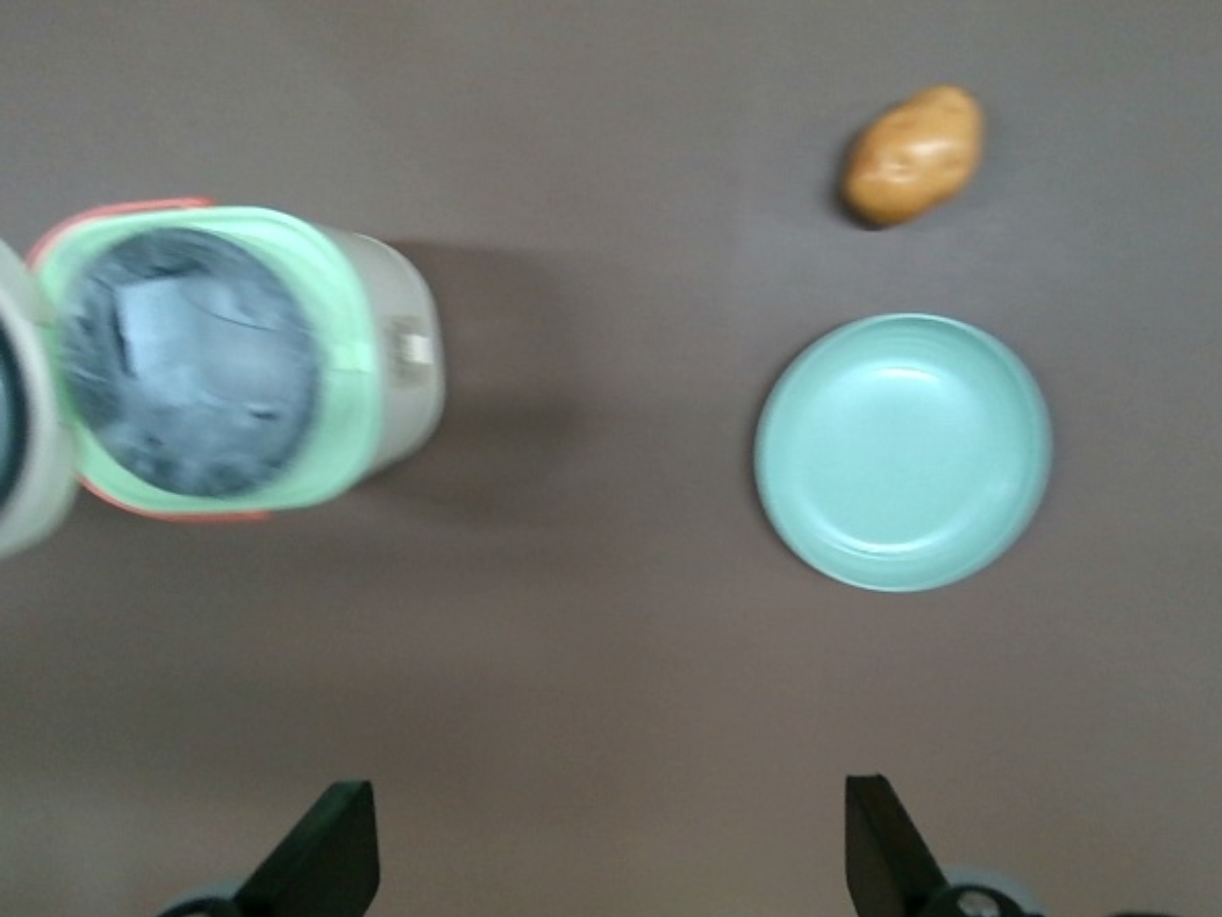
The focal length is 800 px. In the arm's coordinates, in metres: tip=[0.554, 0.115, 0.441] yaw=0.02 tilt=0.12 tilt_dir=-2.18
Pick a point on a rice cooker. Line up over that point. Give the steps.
Rice cooker: pixel (229, 361)
Spot straight below the gripper: (700, 433)
Error right in the picture ≈ -0.235 m
Error up in the picture ≈ 0.069 m
Picture right, in the arm's axes = (cos(yaw), sin(yaw)) = (cos(0.02), sin(0.02)) = (1.000, 0.020)
Picture up, in the arm's axes = (-sin(yaw), cos(yaw)) = (-0.020, 1.000)
Move = error right × picture right + error up × picture up = -0.235 × (1.000, 0.020) + 0.069 × (-0.020, 1.000) = (-0.236, 0.064) m
New position = tip + move = (0.554, 0.115) + (-0.236, 0.064) = (0.318, 0.179) m
Length of the move = √((-0.236)² + 0.064²) = 0.245 m
Lined up to begin with (within 0.02 m)? 0.245 ≥ 0.02, so no
